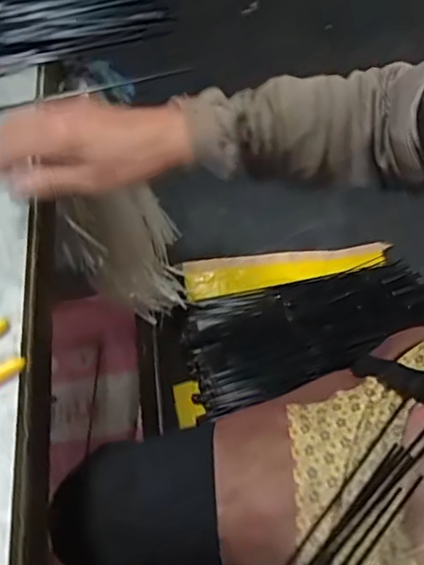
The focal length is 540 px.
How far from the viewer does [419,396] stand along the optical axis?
0.472 metres

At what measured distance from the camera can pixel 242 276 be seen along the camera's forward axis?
52.97 inches

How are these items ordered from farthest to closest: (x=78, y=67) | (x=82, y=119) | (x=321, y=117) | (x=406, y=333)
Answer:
(x=78, y=67) > (x=406, y=333) > (x=321, y=117) > (x=82, y=119)

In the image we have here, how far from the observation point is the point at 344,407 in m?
0.515

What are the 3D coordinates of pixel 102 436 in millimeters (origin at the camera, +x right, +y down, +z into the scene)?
(-240, 336, 1227)

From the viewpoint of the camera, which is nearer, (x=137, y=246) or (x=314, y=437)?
(x=314, y=437)

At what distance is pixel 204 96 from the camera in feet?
1.378

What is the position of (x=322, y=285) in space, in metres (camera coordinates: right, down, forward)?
(0.261, 0.006, 1.285)

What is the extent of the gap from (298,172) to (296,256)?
3.023ft

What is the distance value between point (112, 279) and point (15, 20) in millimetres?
531

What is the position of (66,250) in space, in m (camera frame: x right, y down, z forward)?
(-0.274, -0.062, 1.040)

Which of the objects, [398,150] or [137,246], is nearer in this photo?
[398,150]

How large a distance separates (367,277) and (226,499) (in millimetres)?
889

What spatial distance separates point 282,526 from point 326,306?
0.777 metres

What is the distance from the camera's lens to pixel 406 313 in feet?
3.712

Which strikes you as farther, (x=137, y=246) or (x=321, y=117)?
(x=137, y=246)

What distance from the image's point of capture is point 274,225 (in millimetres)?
1497

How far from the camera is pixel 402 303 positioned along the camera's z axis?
115.9cm

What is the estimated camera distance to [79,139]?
391 millimetres

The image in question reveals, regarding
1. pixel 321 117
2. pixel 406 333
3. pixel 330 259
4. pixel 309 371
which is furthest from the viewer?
pixel 330 259

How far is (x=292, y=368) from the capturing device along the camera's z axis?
111.9 cm

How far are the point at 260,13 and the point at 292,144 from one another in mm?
1934

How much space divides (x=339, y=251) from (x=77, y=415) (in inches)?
28.74
